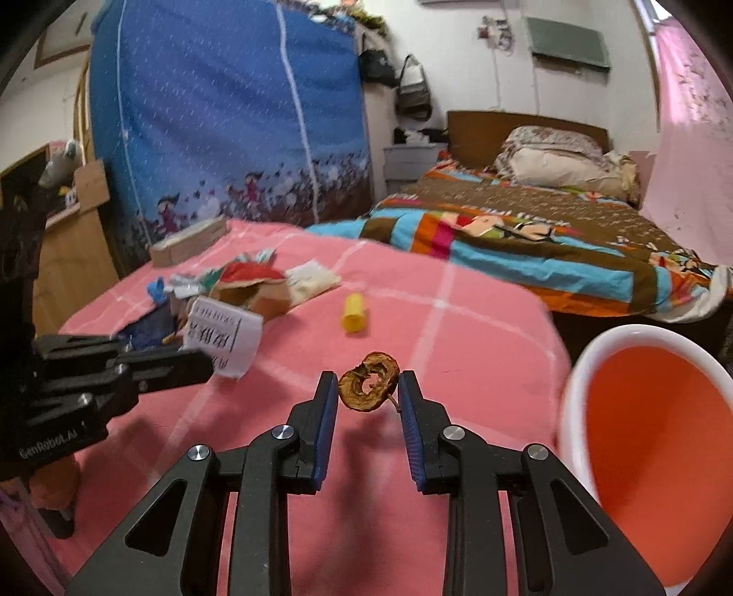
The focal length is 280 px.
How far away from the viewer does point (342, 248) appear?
306mm

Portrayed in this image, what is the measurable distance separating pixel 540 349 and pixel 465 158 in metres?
2.29

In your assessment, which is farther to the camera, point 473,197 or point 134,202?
point 473,197

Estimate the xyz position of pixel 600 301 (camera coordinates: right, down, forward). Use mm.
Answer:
(444, -9, 389)

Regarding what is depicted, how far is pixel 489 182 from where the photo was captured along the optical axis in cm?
148.4

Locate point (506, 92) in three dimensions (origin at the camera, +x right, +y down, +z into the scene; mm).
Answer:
(1188, -1763, 1601)

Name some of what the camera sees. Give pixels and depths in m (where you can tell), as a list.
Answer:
- dried brown fruit slice (368, 387)
- yellow cap (354, 313): 0.189 m
- colourful quilt (527, 238)
- pink checked bedcover (458, 321): 0.196 m

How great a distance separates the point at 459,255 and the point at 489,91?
7.275 feet

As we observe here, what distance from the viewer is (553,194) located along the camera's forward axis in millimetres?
1185

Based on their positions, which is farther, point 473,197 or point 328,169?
point 328,169

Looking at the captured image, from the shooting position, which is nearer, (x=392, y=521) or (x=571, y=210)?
(x=392, y=521)

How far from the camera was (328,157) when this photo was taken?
4.219ft

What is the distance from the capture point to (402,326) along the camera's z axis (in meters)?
0.19

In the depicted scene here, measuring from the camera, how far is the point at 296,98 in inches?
39.45

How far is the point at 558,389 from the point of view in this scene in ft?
0.54

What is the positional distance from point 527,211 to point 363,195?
107.6 centimetres

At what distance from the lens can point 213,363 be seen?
4.90 inches

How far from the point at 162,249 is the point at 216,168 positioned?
61.5 centimetres
